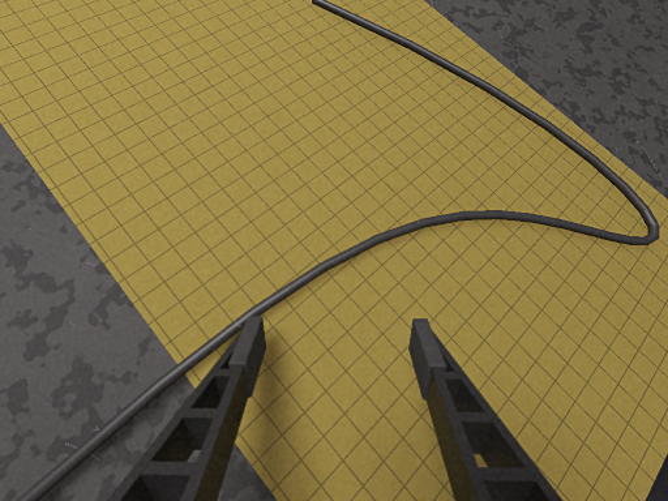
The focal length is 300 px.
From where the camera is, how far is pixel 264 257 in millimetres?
145

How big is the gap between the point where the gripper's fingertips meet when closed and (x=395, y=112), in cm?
13.9

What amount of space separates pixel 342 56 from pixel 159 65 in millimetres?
109

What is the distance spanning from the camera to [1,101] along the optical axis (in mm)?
155

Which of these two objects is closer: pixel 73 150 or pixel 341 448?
pixel 341 448

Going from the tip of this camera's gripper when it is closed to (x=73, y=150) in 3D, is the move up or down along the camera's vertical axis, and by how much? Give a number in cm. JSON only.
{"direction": "up", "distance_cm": 8.3}

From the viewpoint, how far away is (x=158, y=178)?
151 millimetres

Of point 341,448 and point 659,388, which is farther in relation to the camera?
point 659,388

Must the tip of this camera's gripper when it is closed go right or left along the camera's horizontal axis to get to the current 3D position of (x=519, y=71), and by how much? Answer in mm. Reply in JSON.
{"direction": "right", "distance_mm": 132}

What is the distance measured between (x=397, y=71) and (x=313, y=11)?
0.07 metres

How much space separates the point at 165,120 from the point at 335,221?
0.350 feet

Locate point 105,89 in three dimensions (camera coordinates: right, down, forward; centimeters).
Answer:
(-12.4, -8.7, 16.5)

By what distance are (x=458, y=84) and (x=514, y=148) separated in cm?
5.7

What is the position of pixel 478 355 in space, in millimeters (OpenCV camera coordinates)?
(67, 49, 142)

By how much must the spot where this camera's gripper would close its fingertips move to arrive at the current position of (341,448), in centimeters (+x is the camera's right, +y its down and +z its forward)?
(0.2, 4.6, -0.1)

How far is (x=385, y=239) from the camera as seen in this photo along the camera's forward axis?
151 mm

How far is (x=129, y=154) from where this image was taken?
0.15 metres

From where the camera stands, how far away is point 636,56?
0.24 meters

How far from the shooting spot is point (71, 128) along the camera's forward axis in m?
0.15

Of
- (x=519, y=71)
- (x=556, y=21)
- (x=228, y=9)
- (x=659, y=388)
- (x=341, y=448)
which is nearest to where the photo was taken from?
(x=341, y=448)

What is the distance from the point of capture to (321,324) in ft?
0.45

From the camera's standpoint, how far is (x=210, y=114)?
0.552ft

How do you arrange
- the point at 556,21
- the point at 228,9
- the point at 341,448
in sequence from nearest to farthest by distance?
the point at 341,448
the point at 228,9
the point at 556,21

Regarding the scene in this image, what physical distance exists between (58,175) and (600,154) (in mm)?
310

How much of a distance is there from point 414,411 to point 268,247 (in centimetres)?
9.8

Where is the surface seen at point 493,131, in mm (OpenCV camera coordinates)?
(101, -75, 192)

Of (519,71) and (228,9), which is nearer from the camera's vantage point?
(228,9)
